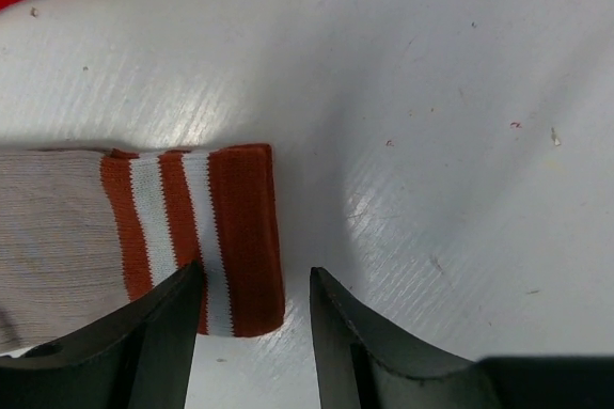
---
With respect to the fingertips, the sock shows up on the left side of the frame.
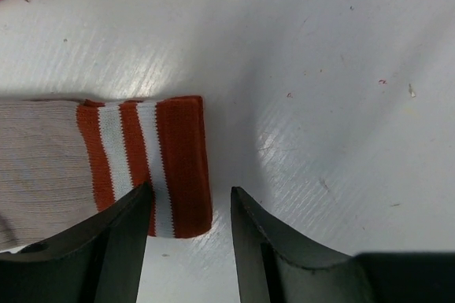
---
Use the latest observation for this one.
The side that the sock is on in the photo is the left.
